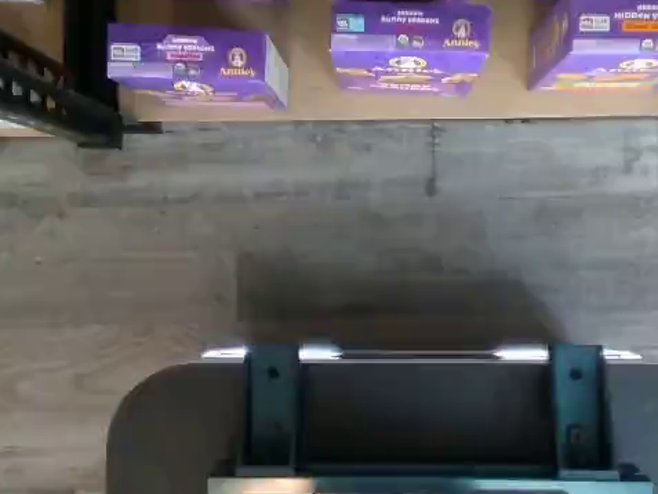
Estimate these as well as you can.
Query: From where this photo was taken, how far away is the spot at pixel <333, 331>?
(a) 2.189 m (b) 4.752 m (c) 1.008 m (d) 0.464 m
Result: c
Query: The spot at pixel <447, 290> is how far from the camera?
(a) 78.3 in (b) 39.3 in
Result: b
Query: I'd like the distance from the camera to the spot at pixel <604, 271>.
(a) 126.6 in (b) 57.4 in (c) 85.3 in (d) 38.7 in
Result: d
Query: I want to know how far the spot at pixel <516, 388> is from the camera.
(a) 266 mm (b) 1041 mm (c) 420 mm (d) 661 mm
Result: d
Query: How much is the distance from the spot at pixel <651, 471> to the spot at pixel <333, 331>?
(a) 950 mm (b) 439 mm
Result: b
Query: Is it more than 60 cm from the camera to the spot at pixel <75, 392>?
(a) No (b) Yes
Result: b
